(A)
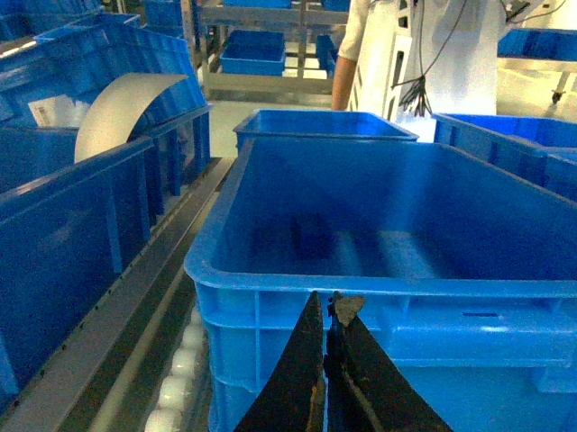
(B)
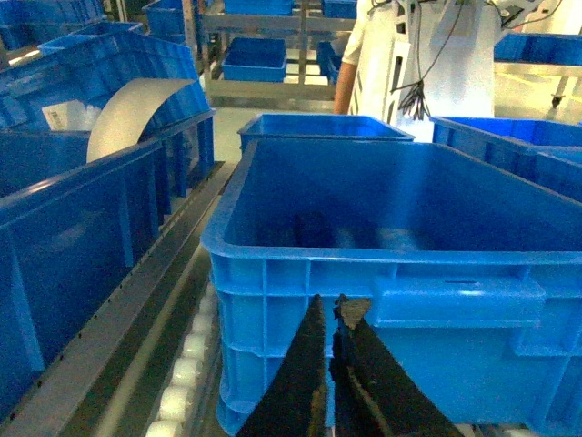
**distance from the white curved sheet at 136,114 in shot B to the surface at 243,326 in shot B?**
About 42.7 cm apart.

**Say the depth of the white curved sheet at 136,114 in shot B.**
It's roughly 54.0 cm from the lens.

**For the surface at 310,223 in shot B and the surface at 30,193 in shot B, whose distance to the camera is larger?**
Farther: the surface at 310,223 in shot B

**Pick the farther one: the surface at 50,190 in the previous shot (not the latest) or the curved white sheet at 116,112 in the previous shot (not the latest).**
The curved white sheet at 116,112 in the previous shot (not the latest) is more distant.

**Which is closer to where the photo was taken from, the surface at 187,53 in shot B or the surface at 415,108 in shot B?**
The surface at 187,53 in shot B is closer.

